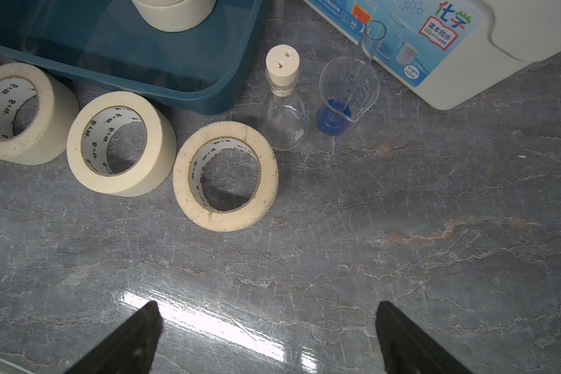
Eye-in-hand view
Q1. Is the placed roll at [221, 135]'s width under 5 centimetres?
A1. nope

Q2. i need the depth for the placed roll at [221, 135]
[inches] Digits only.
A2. 9.9

